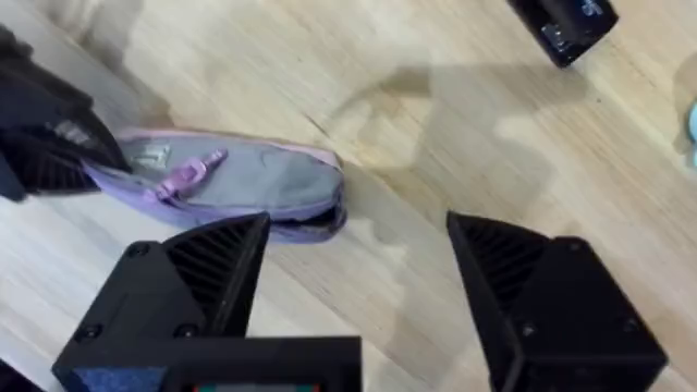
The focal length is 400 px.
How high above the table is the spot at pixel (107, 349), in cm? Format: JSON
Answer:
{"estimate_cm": 29.9}
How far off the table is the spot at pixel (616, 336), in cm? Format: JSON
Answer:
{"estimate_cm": 28.7}
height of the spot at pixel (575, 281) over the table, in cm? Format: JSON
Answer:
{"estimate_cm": 27.0}
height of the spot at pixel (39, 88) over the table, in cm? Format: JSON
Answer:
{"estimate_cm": 11.7}
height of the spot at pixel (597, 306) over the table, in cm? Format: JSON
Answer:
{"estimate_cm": 27.9}
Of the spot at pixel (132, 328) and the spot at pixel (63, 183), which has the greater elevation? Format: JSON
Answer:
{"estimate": "spot at pixel (132, 328)"}
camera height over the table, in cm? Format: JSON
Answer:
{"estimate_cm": 36.7}
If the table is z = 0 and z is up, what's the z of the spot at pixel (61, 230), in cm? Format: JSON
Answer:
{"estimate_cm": 0.0}
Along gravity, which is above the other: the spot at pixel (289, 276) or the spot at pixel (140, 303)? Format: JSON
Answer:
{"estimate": "spot at pixel (140, 303)"}
